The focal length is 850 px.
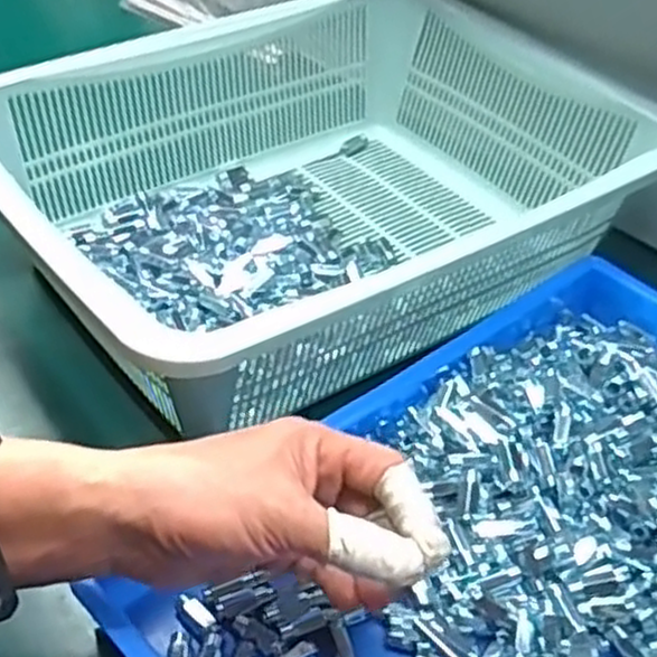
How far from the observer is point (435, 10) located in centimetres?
74.1

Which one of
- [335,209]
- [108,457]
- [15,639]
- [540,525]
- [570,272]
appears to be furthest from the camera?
[335,209]

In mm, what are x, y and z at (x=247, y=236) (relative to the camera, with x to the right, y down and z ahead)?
(-59, -63, 617)

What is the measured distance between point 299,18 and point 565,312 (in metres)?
0.318

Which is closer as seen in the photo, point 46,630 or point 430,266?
point 46,630

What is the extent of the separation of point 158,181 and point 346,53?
0.650ft

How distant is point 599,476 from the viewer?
1.524 ft

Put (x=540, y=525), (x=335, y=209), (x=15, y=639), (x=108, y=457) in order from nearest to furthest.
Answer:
1. (x=108, y=457)
2. (x=15, y=639)
3. (x=540, y=525)
4. (x=335, y=209)

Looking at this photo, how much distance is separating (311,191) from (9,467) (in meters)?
0.430

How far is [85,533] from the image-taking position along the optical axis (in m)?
0.327

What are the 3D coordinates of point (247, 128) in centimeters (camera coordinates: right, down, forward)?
(-6.8, -16.1, 72.0)

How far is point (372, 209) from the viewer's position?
2.334 ft

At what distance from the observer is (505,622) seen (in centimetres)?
41.0

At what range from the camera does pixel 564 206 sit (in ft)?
1.718

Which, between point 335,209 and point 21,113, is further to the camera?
point 335,209

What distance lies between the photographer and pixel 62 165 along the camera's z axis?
2.079ft

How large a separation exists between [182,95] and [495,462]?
1.259 feet

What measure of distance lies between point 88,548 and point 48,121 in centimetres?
38.2

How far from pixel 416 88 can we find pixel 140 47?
0.252 metres

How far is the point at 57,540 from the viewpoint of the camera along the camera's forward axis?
1.076ft

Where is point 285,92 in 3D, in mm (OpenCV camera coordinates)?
(-37, -192, 732)

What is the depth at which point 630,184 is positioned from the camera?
558mm

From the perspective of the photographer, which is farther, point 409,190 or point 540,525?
point 409,190
